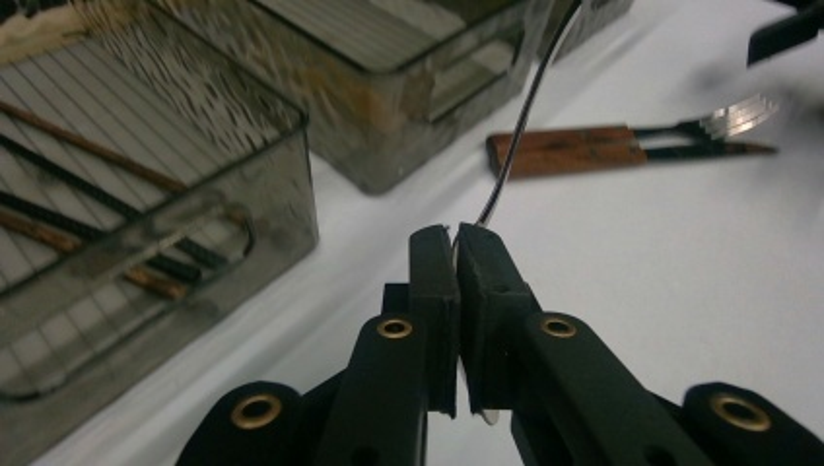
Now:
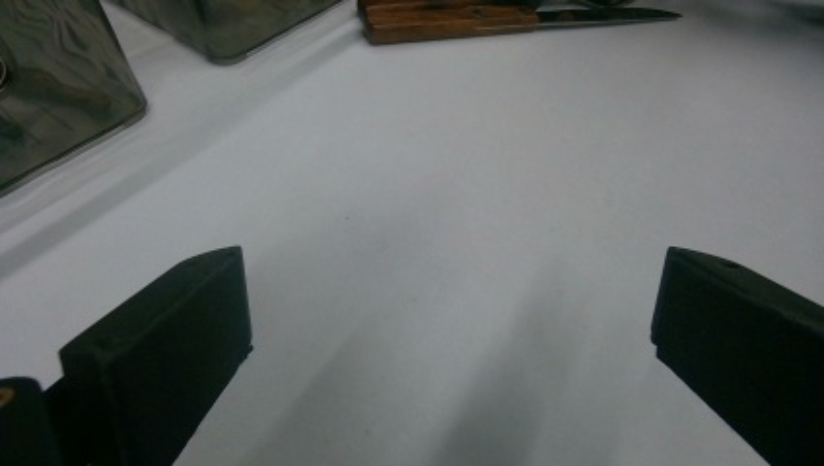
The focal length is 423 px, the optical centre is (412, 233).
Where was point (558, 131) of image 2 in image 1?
[668, 280]
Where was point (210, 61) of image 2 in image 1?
[363, 191]
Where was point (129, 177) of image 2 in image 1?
[310, 311]
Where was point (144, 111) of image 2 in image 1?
[316, 244]
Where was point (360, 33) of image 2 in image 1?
[486, 165]
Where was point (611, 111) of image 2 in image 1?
[716, 260]
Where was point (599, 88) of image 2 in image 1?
[705, 233]
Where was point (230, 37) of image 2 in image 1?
[386, 178]
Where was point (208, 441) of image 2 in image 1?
out of view
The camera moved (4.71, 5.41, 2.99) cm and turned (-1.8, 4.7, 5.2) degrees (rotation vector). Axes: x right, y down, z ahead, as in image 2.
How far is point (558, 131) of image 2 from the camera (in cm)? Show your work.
Match in image 1: (668, 280)
Lens distortion: small
With the camera's turn undone = (668, 280) rotated by (1.8, -4.7, -5.2) degrees = (625, 244)
Disparity in y = 244 - 131 = 113 px
Pixels from centre = 244 - 233 = 11 px
Depth = (focal length * move down - pixels from centre * move ahead) / disparity = (423 * 5.41 - 11 * 2.99) / 113 = (2288.43 - 32.89) / 113 = 2255.54 / 113 = 20.0 cm
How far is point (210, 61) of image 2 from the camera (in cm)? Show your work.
Match in image 1: (363, 191)
Lens distortion: small
With the camera's turn undone = (363, 191) rotated by (1.8, -4.7, -5.2) degrees = (323, 183)
Disparity in y = 183 - 61 = 122 px
Pixels from centre = 183 - 233 = -50 px
Depth = (focal length * move down - pixels from centre * move ahead) / disparity = (423 * 5.41 - (-50) * 2.99) / 122 = (2288.43 - (-149.5)) / 122 = 2437.93 / 122 = 20.0 cm
